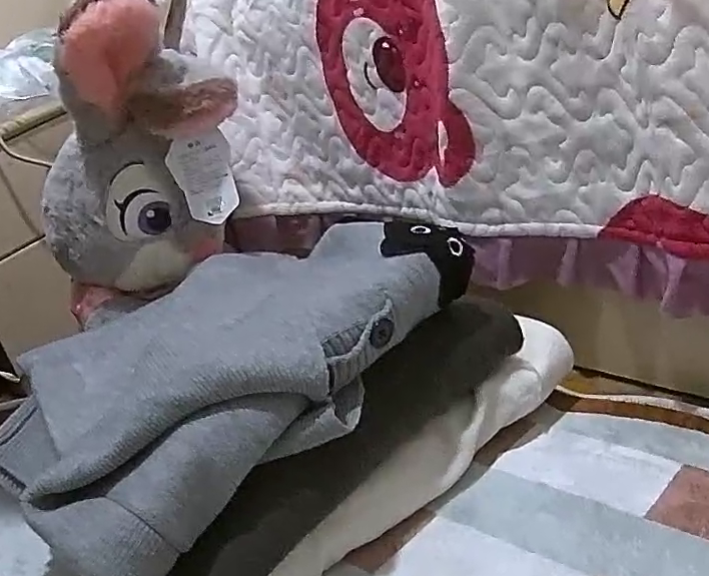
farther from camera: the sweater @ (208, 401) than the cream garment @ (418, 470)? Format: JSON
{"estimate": false}
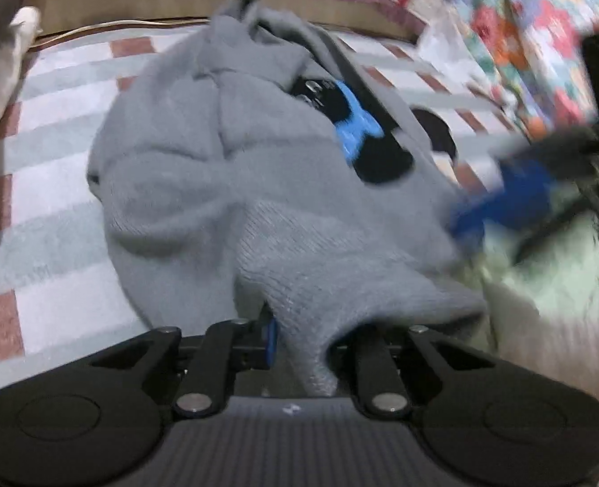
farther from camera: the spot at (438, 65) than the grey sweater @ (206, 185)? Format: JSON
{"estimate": true}
